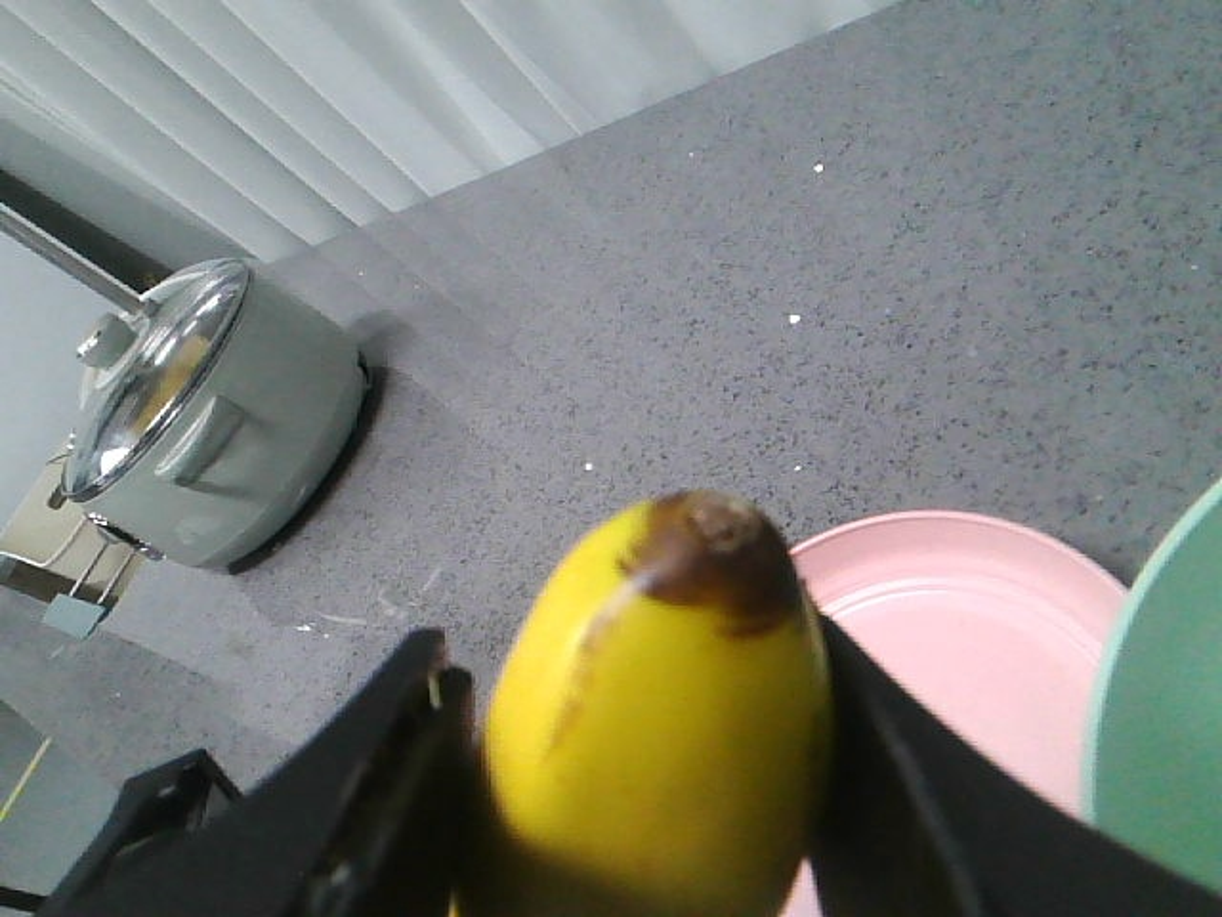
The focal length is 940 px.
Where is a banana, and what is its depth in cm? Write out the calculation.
Pixel: (655, 753)
Edges: (495, 688), (830, 746)
Apparent size = sqrt((830 - 495)^2 + (746 - 688)^2) = 340 px
Actual size: about 3.2 cm
Depth = focal length * actual size / apparent size = 940 * 3.2 / 340 = 8.8 cm
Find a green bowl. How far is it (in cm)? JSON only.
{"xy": [1152, 782], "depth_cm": 20.4}
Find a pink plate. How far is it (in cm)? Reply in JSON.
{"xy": [982, 612], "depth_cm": 33.0}
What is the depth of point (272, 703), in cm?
64.5
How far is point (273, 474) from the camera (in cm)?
74.4
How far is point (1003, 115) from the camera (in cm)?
48.3
